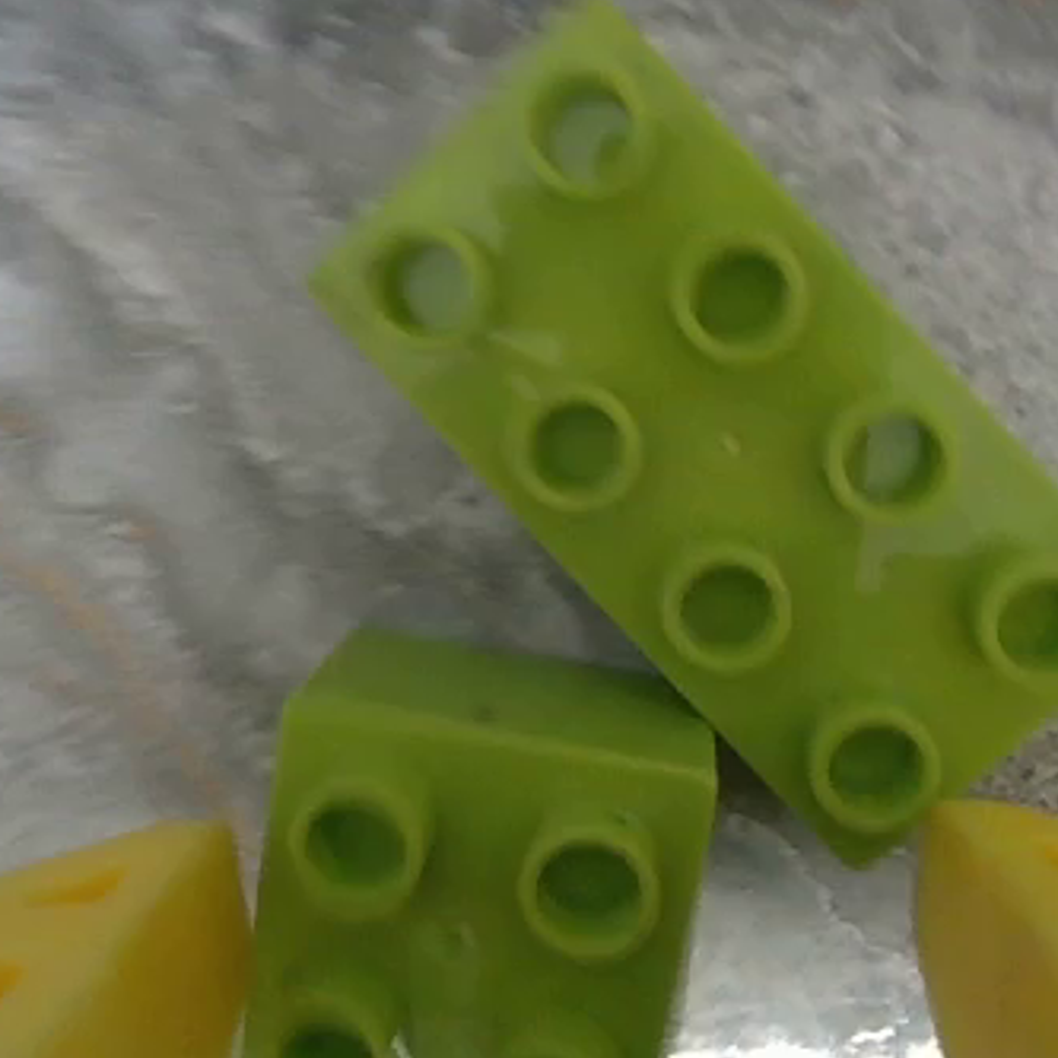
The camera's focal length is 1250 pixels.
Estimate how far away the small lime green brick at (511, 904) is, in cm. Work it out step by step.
Real span: about 3.0 cm
Edges: (264, 855), (688, 940)
Apparent span = sqrt((688 - 264)^2 + (940 - 855)^2) = 432 px
Distance from the camera = focal length * real span / apparent span = 1250 * 3.0 / 432 = 8.7 cm
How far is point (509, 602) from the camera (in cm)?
10.6
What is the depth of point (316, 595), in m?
0.107
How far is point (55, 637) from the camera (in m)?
0.110
